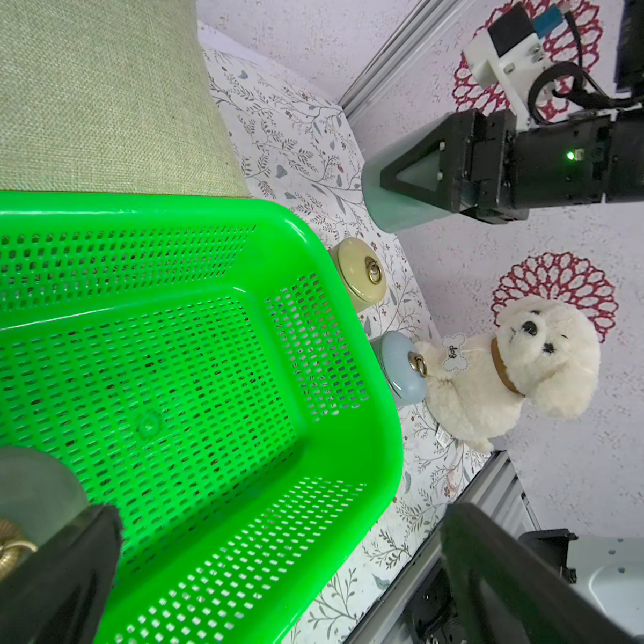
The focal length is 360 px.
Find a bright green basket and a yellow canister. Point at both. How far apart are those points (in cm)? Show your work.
Bright green basket: pixel (141, 336), depth ≈ 30.9 cm
Yellow canister: pixel (356, 262), depth ≈ 40.5 cm
Difference in the image plane ≈ 21.4 cm
Depth difference = 40.5 - 30.9 = 9.6 cm
Total distance = √(difference in the image plane² + depth difference²) = √(21.4² + 9.6²) = 23.5 cm
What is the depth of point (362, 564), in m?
0.384
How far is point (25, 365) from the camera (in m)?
0.250
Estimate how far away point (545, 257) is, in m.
0.608
